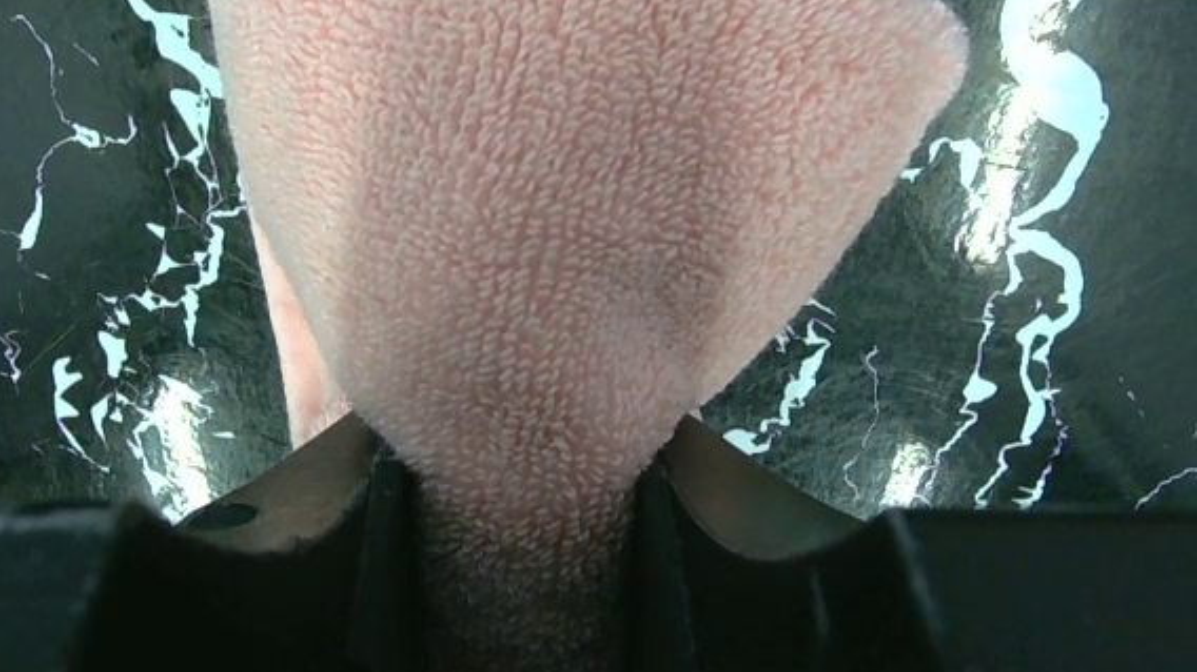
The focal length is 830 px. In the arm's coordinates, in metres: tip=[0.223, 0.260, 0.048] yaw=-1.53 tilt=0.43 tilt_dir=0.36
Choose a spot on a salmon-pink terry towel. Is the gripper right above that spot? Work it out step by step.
Salmon-pink terry towel: pixel (576, 102)
Where the gripper would land: (521, 364)
Offset right in the picture ~ 0.014 m
Offset up in the picture ~ 0.061 m
Picture right, in the arm's axes = (cos(yaw), sin(yaw)) = (cos(-1.53), sin(-1.53)) = (0.041, -0.999)
Picture up, in the arm's axes = (-sin(yaw), cos(yaw)) = (0.999, 0.041)
Move = offset right * picture right + offset up * picture up = 0.014 * (0.041, -0.999) + 0.061 * (0.999, 0.041) = (0.062, -0.011) m
Target = tip + move = (0.223, 0.260) + (0.062, -0.011) = (0.285, 0.249) m
Distance to move = sqrt(0.062**2 + (-0.011)**2) = 0.063 m
Lined up (within 0.02 m)? 0.063 >= 0.02, so no
